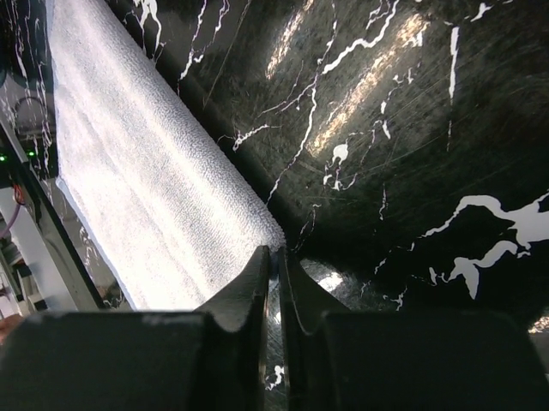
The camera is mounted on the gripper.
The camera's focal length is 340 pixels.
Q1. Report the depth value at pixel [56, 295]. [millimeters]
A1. ~681 mm

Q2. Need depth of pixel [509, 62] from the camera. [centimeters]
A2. ~8.1 cm

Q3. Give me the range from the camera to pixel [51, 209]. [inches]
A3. ~19.9 in

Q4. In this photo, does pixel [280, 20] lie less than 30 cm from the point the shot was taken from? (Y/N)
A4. Y

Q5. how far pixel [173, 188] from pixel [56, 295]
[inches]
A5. ~25.9 in

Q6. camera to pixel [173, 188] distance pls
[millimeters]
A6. ~190 mm

